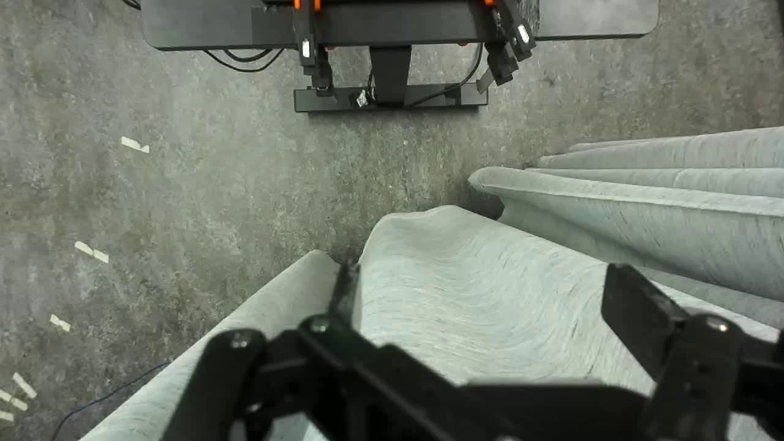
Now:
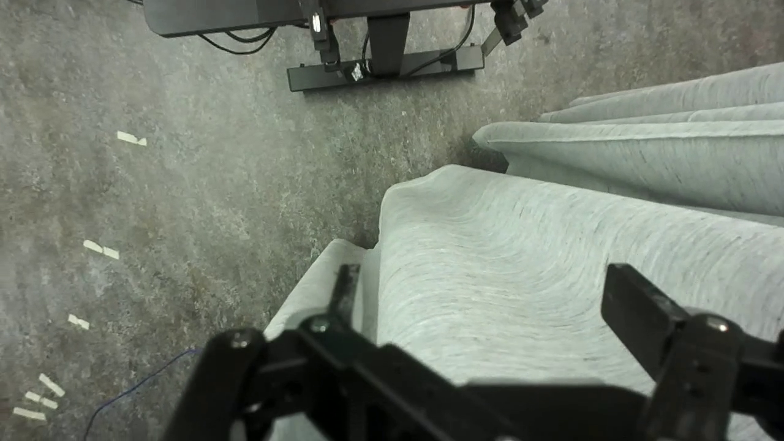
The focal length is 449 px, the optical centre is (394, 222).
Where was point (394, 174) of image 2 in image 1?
[390, 202]
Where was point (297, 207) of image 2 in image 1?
[291, 227]
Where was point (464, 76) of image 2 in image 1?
[468, 111]
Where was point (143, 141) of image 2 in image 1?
[146, 148]
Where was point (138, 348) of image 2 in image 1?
[116, 355]
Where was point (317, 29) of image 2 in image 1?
[306, 55]
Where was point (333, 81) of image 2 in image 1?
[338, 106]
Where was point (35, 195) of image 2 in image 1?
[34, 192]
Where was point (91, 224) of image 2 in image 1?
[85, 226]
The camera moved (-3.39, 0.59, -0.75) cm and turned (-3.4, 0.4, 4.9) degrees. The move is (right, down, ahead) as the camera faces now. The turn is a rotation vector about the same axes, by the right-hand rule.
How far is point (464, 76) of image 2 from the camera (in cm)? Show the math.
In image 1: (468, 111)
Lens distortion: small
Without the rotation = (468, 111) rotated by (3.4, -0.4, -4.9) degrees = (455, 77)
Parallax in x = 455 − 464 = -9 px, too small to triangulate
Depth ≈ 162.9 cm
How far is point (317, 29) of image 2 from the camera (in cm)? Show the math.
In image 1: (306, 55)
Lens distortion: small
Without the rotation = (306, 55) rotated by (3.4, -0.4, -4.9) degrees = (285, 32)
Parallax in x = 285 − 317 = -32 px
Pixels from centre = 285 − 394 = -109 px
Depth = (focal length × move right − pixels from centre × move ahead) ÷ parallax = (449 × (-3.39) − (-109) × (-0.75)) ÷ (-32) = (-1522.11 − 81.75) ÷ (-32) = -1603.86 ÷ (-32) = 50.1 cm
